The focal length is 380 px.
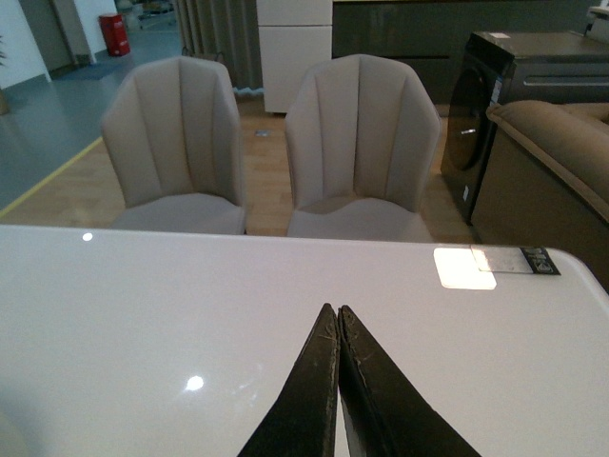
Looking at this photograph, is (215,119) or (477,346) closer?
(477,346)

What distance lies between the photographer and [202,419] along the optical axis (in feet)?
1.448

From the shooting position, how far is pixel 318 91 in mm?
1136

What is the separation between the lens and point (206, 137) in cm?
122.3

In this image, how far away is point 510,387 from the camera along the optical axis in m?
0.477

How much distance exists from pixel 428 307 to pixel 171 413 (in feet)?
1.289

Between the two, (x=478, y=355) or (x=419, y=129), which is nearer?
(x=478, y=355)

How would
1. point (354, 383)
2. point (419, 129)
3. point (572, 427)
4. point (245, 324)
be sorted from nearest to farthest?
point (354, 383), point (572, 427), point (245, 324), point (419, 129)

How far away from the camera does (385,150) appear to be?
120.6cm

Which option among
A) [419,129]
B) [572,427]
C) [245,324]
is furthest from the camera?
[419,129]

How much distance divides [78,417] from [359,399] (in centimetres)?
49.8

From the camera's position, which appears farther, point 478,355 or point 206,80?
point 206,80

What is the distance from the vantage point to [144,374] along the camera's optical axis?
49.3cm

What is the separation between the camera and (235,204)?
1.332m

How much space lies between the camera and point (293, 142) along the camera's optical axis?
1.157 m

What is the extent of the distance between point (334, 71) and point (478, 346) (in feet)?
2.875

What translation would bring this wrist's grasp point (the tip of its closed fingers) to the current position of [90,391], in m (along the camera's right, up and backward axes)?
(-0.277, -0.177, -0.372)

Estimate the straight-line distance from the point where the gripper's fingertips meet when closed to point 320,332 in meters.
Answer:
0.014

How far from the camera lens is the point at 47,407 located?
1.488 ft

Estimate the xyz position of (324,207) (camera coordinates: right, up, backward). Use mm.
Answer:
(70, 91, -1322)

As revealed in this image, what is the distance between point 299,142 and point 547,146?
83.9 cm

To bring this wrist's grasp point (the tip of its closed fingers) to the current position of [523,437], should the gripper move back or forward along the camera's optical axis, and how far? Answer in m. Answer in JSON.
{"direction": "forward", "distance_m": 0.326}

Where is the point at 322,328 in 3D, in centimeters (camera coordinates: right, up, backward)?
(0.4, -2.2, -8.8)

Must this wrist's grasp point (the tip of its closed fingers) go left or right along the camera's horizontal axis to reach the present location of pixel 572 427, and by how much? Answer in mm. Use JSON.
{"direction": "right", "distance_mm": 303}

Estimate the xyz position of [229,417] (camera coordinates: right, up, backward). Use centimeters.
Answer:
(-8.8, -21.7, -44.3)

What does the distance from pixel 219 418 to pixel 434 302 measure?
36.0cm

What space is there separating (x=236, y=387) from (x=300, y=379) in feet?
1.462
